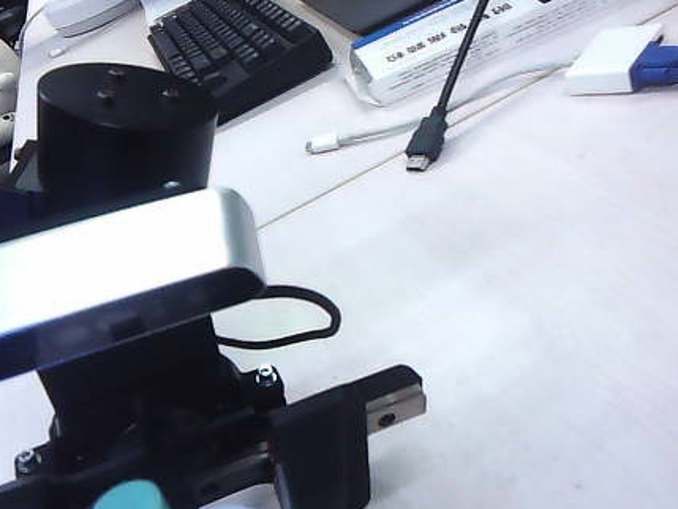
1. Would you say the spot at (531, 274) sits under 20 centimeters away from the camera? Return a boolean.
False
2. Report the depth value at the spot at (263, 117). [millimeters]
Approximately 606 millimeters.
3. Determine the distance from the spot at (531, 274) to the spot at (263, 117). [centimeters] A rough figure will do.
Approximately 33 centimeters.
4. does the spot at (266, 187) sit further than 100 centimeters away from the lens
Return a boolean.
False
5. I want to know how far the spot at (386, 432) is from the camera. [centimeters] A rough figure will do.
Approximately 30 centimeters.
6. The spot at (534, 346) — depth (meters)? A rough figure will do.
Approximately 0.30 meters.
